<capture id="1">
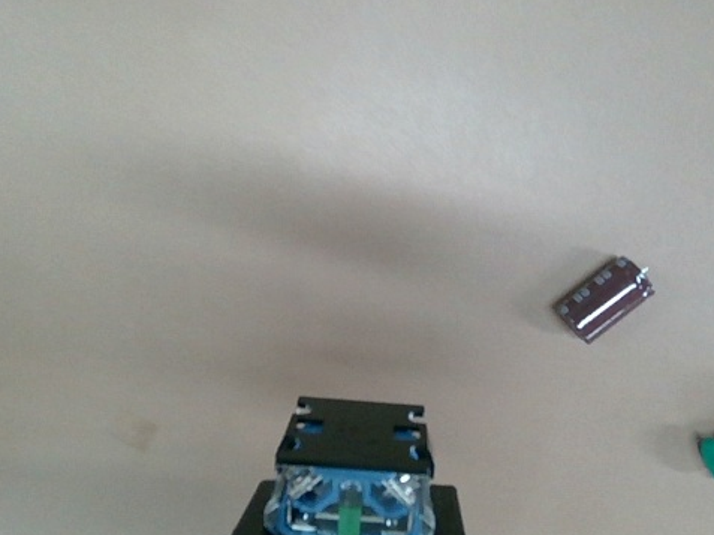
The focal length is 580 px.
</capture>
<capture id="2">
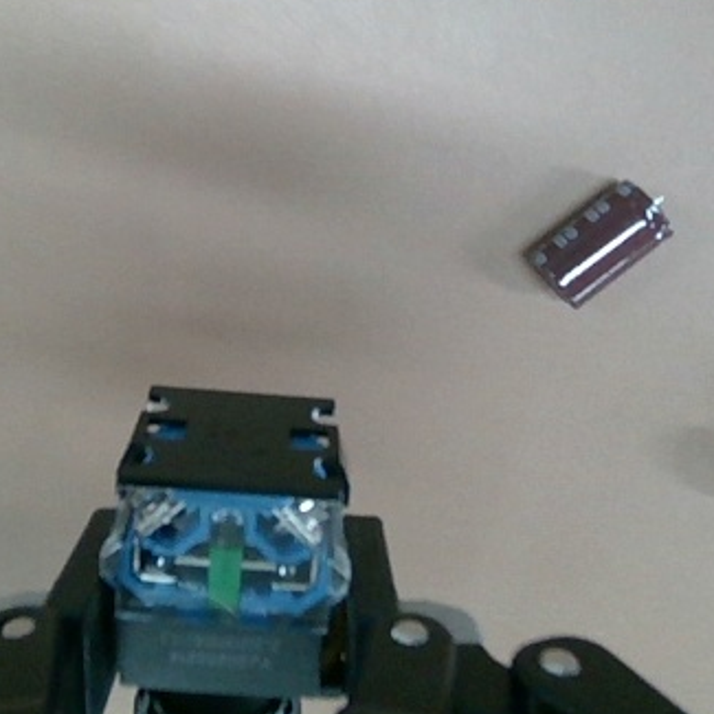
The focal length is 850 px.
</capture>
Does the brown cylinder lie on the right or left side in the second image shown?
Right
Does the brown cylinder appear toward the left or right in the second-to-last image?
Right
